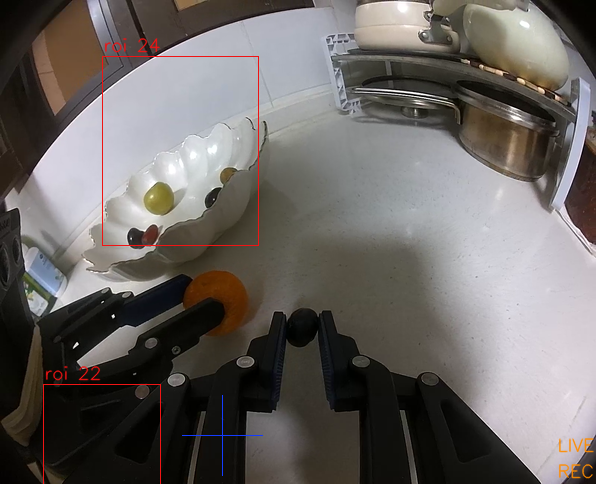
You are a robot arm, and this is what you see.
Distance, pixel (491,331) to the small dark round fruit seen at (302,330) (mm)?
130 millimeters
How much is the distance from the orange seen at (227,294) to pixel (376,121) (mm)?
376 millimeters
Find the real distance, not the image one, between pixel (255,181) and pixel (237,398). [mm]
185 millimeters
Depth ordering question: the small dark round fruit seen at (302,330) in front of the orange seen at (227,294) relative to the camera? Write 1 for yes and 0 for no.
1
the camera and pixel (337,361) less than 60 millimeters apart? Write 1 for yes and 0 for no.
0
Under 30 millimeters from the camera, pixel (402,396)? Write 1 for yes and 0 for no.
0
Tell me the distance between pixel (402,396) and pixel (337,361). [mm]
29 millimeters
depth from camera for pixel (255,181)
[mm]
204 millimeters
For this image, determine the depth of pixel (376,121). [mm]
341 millimeters
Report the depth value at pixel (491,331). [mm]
110 millimeters
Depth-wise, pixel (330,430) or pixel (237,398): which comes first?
pixel (237,398)
